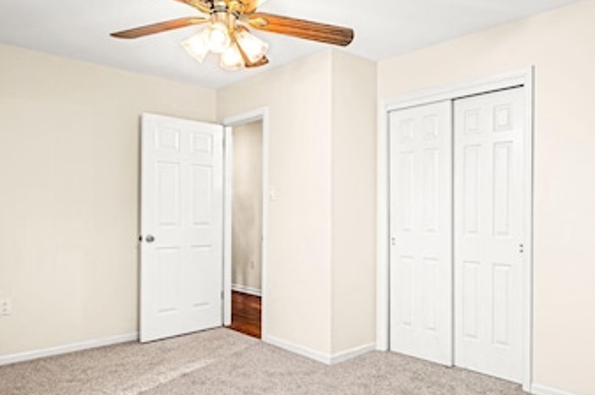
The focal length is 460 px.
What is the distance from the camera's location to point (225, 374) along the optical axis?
3493mm

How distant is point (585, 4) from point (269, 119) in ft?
9.07

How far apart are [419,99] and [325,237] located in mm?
1358

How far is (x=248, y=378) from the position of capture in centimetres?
339

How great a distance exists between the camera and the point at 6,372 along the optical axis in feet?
12.6

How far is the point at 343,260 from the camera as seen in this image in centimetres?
376

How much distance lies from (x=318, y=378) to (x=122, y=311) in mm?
2172

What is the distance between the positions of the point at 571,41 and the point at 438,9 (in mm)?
867

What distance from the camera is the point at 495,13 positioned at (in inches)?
113

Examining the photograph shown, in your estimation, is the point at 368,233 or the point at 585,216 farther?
the point at 368,233

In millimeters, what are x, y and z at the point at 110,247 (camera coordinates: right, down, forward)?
(-1634, 472, 4581)

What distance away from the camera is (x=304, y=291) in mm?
3921

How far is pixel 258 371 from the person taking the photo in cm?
353

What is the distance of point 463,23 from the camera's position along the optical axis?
10.1ft

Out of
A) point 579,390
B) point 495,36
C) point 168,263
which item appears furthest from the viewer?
point 168,263

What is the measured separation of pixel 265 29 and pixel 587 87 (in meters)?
1.94

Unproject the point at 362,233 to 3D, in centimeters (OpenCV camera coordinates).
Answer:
(60, 32, 391)

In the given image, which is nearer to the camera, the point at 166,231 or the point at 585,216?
the point at 585,216

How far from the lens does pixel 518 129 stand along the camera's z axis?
3.02 meters

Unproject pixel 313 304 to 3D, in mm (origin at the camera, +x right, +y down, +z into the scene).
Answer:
(170, 893, 3820)

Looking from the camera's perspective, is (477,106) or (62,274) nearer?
(477,106)

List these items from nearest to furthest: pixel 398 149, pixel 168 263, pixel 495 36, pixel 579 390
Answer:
1. pixel 579 390
2. pixel 495 36
3. pixel 398 149
4. pixel 168 263

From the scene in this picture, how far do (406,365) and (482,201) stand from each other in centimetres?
141
